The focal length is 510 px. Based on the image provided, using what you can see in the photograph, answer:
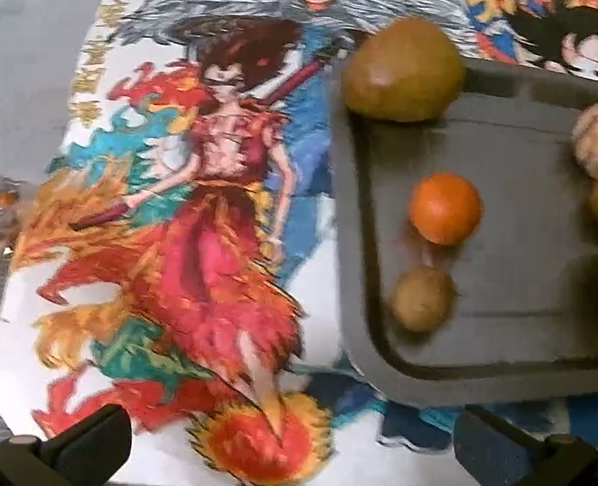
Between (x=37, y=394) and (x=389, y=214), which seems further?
(x=389, y=214)

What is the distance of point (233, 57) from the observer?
280 mm

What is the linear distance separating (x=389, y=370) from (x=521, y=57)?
24.9cm

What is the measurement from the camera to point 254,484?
6.94 inches

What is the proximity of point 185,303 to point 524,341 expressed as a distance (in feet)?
0.511

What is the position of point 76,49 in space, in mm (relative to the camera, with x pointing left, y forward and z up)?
(305, 617, 273)

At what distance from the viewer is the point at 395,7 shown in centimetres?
32.1

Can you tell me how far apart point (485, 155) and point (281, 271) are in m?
0.132

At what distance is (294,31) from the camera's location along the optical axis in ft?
0.965

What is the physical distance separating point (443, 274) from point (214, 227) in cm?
10.7

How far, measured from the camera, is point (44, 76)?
0.655 metres

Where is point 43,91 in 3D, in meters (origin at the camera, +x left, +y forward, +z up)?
(0.388, 0.682, 0.239)

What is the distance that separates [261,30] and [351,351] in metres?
0.203

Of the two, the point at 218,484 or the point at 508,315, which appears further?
the point at 508,315

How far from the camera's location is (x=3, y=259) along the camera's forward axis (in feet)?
2.801

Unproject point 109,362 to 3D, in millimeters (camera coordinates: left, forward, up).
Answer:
(75, 185, -46)

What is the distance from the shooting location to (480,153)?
0.265 metres

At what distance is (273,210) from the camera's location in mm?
245

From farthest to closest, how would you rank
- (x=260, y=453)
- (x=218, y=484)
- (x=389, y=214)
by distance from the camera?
(x=389, y=214), (x=260, y=453), (x=218, y=484)

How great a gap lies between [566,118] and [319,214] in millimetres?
180

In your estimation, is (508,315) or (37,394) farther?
(508,315)

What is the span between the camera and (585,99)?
28.9cm

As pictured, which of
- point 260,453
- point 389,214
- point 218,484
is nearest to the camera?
point 218,484
